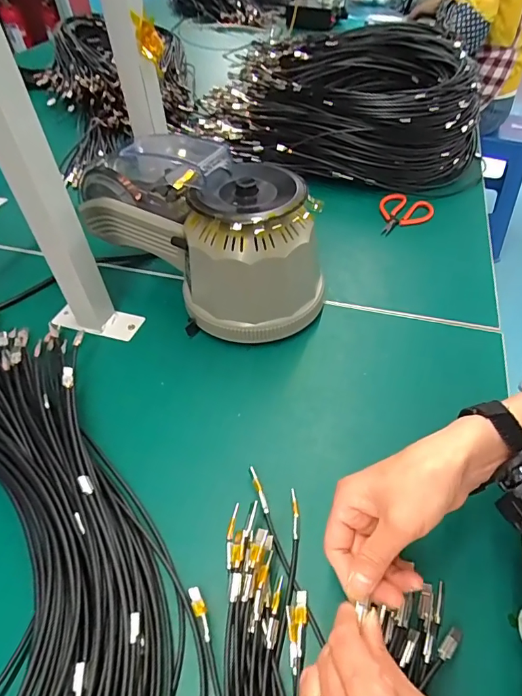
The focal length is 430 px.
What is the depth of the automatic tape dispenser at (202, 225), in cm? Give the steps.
Endpoints: (79, 210), (314, 210)
True span: about 26.6 cm
Span in the image = 314 - 79 = 235 px
Depth = focal length * true span / span in the image = 430 * 26.6 / 235 = 48.7 cm
